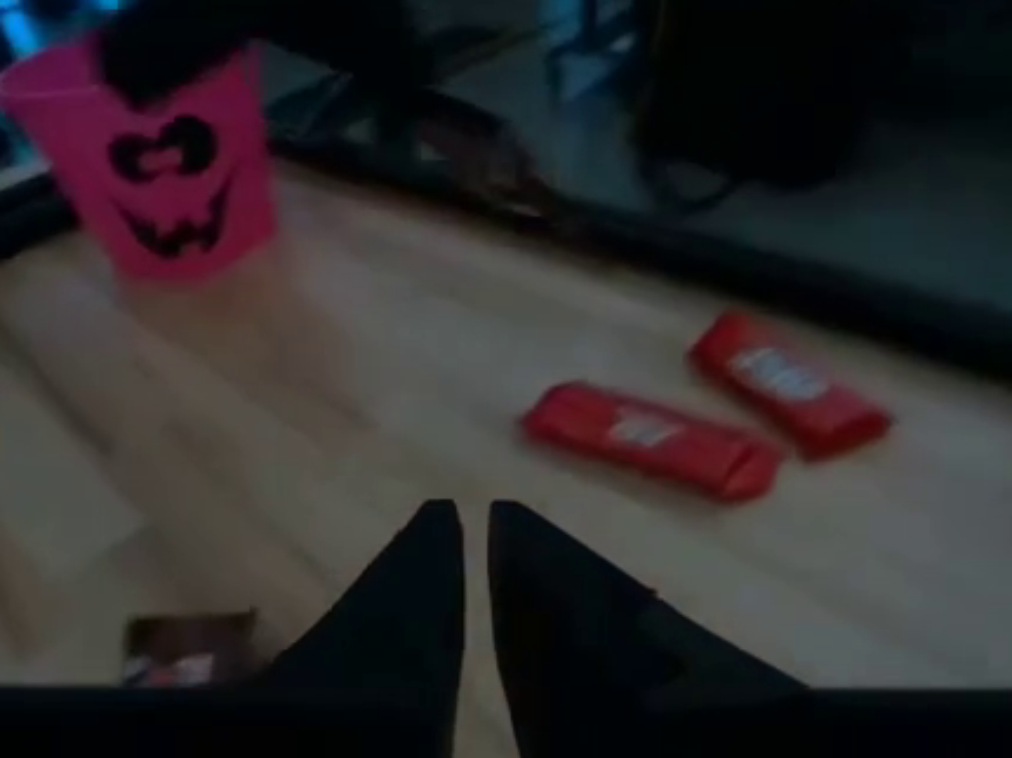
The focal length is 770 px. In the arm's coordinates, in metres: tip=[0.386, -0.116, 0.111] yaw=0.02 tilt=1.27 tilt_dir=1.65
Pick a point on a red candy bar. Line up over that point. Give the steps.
Red candy bar: pixel (591, 420)
Where the gripper would land: below the image
Error right in the image: about 0.039 m
Error up in the image: about 0.150 m
Image right, in the arm's axes = (cos(yaw), sin(yaw)) = (cos(0.02), sin(0.02)) = (1.000, 0.020)
Image up, in the arm's axes = (-sin(yaw), cos(yaw)) = (-0.020, 1.000)
Move = error right * image right + error up * image up = 0.039 * (1.000, 0.020) + 0.150 * (-0.020, 1.000) = (0.036, 0.151) m
New position = tip + move = (0.386, -0.116) + (0.036, 0.151) = (0.422, 0.035) m
Length of the move = sqrt(0.036^2 + 0.151^2) = 0.155 m
Already lined up (within 0.02 m)? 0.155 >= 0.02, so no
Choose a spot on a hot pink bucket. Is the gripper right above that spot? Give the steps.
Hot pink bucket: pixel (161, 168)
Where the gripper would land: below the image
Error right in the image: about -0.156 m
Error up in the image: about 0.324 m
Image right, in the arm's axes = (cos(yaw), sin(yaw)) = (cos(0.02), sin(0.02)) = (1.000, 0.020)
Image up, in the arm's axes = (-sin(yaw), cos(yaw)) = (-0.020, 1.000)
Move = error right * image right + error up * image up = -0.156 * (1.000, 0.020) + 0.324 * (-0.020, 1.000) = (-0.162, 0.321) m
New position = tip + move = (0.386, -0.116) + (-0.162, 0.321) = (0.224, 0.205) m
Length of the move = sqrt((-0.162)^2 + 0.321^2) = 0.360 m
Lined up (within 0.02 m)? 0.360 >= 0.02, so no
